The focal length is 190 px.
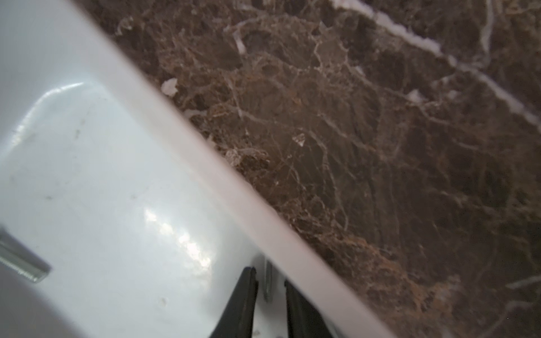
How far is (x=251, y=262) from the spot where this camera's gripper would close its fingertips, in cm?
1.2

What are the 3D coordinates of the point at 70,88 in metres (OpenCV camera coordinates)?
(-0.099, -0.038, 0.095)

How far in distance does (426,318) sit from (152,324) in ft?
0.479

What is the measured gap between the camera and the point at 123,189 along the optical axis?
9.6cm

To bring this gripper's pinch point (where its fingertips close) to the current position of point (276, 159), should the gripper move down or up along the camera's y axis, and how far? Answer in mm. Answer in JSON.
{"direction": "up", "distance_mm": 56}

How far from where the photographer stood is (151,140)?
0.313ft

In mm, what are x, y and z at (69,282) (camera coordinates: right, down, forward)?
(-103, 55, 98)

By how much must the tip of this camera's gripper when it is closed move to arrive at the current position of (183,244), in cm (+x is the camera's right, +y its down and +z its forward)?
(-4.4, -1.5, 0.2)

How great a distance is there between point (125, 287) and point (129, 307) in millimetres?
10

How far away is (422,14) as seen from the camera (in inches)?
3.81

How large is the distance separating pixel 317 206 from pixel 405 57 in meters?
0.085

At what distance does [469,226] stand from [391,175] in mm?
50

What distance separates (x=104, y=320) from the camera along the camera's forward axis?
9.9cm

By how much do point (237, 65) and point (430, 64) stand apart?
10.0cm

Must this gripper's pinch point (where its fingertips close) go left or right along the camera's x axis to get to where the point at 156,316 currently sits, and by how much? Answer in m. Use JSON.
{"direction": "left", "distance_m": 0.059}

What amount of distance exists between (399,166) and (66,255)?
0.178 metres

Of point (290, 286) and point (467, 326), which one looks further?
point (467, 326)

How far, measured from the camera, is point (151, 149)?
96mm

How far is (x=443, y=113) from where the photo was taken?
9.9 cm

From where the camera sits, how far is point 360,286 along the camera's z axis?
0.102 meters

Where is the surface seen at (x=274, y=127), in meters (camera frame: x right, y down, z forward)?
(0.003, -0.020, 0.098)

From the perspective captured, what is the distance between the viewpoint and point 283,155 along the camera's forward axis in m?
0.099

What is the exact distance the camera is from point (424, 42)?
97 millimetres
